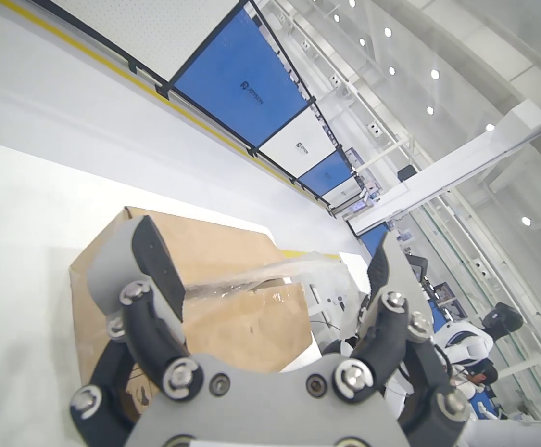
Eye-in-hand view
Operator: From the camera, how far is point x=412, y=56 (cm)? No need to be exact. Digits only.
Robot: 477
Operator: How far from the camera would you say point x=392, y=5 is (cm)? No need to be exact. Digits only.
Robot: 439
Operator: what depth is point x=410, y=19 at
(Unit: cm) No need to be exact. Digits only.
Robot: 426
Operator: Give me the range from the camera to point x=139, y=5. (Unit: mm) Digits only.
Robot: 1582
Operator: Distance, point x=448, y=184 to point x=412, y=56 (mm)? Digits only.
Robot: 2909
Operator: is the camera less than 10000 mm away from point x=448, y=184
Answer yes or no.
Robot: Yes.
